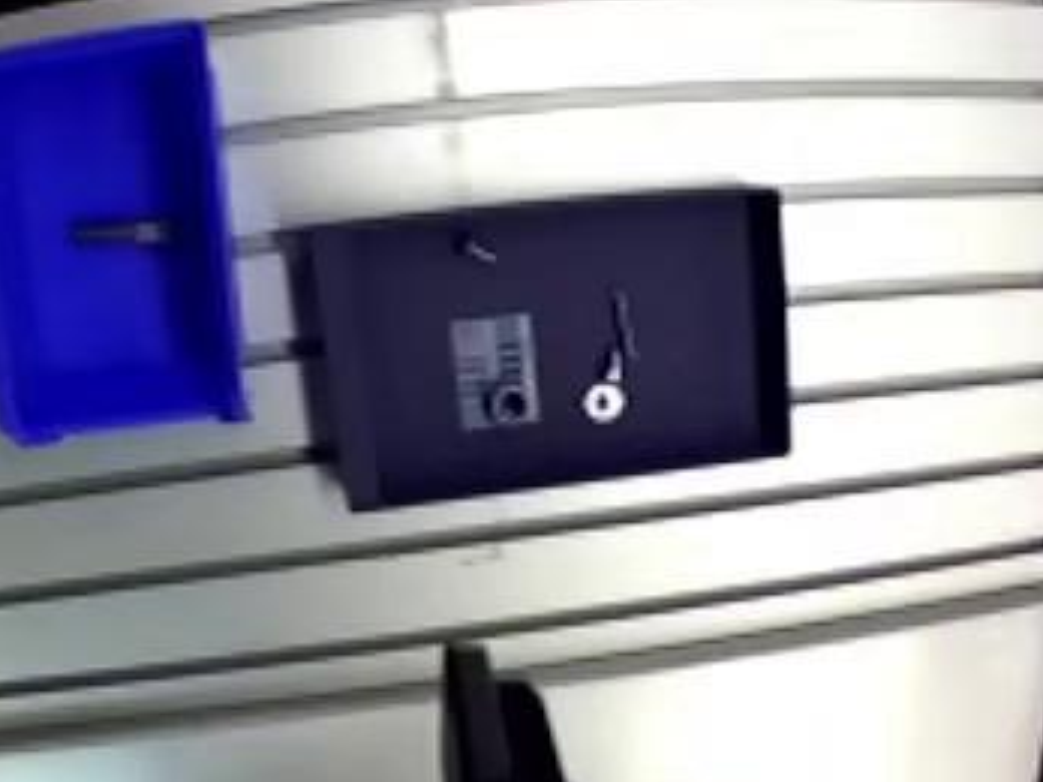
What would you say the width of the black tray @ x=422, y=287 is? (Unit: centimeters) 13.0 cm
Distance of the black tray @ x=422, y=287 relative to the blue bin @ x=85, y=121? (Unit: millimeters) 168 mm
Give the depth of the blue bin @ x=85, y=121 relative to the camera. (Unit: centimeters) 47.5 cm
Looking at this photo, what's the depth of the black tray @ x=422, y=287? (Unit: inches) 19.8 in
